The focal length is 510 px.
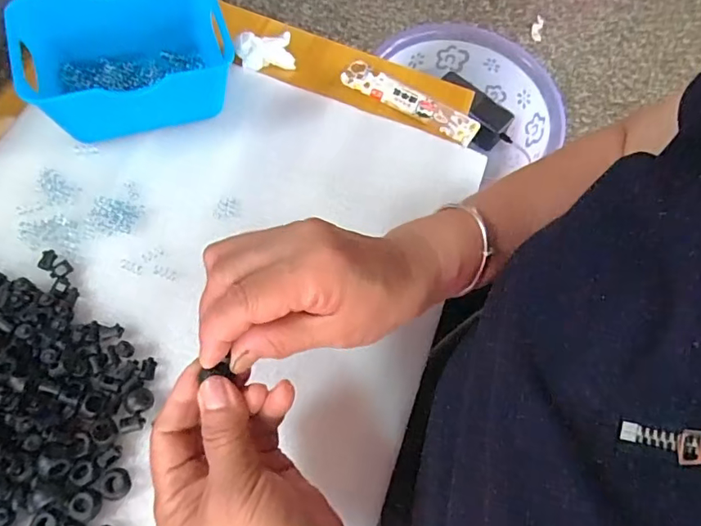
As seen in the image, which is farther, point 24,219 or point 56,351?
point 24,219

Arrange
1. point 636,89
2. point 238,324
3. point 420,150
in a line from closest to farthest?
point 238,324, point 420,150, point 636,89

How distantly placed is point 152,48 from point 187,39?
1.26 inches

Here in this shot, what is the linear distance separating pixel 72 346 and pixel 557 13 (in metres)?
1.312

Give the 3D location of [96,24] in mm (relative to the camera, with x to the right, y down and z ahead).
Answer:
(-204, -191, 411)

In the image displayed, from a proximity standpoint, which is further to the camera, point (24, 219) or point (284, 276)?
point (24, 219)

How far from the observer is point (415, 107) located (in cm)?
46.4

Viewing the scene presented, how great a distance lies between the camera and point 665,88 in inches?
46.58

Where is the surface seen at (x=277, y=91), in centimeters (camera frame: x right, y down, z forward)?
(-6.4, -15.2, 45.4)

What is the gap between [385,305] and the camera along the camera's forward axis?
262mm

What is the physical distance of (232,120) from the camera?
43.1 cm

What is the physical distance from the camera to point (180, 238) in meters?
0.386

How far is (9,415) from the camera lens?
30.5cm

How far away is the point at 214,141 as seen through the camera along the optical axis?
42.0 centimetres

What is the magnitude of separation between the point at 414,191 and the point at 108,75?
0.277 m

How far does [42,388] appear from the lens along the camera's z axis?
31.9 cm

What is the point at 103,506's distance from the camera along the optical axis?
1.012ft

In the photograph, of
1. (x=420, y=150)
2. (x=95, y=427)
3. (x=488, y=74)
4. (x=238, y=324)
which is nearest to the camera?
(x=238, y=324)

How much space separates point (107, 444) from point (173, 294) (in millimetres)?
106

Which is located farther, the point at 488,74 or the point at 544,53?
the point at 544,53

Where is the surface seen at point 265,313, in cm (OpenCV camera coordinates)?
(-3.9, 2.3, 23.5)

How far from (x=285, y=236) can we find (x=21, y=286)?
0.218 meters

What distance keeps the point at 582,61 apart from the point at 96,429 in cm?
125.7
